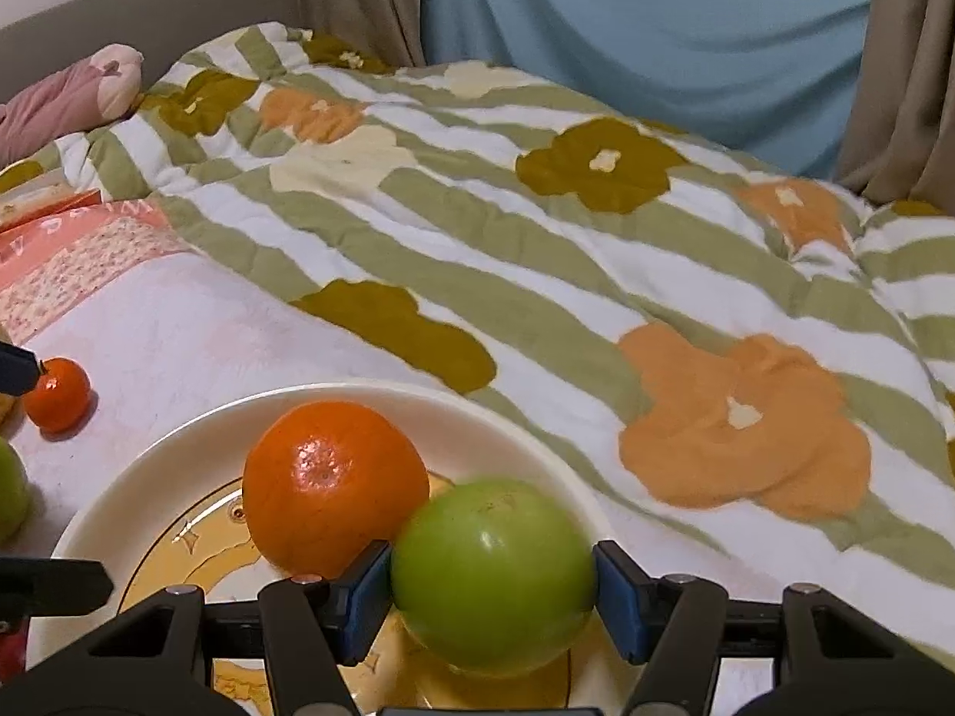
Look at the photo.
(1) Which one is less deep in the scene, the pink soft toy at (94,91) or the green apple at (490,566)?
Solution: The green apple.
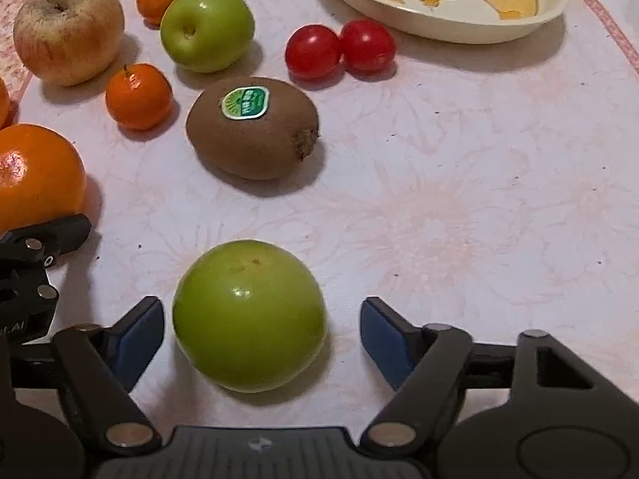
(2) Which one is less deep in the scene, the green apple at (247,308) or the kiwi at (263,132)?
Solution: The green apple.
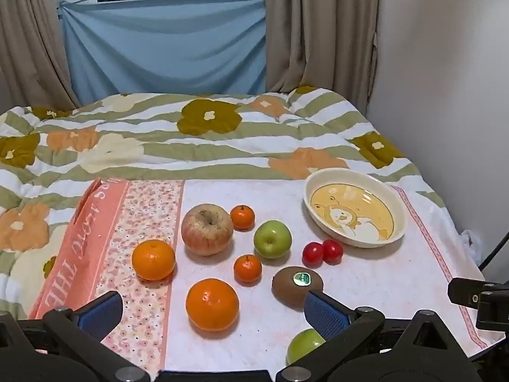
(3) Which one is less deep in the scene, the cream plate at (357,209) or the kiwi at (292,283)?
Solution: The kiwi.
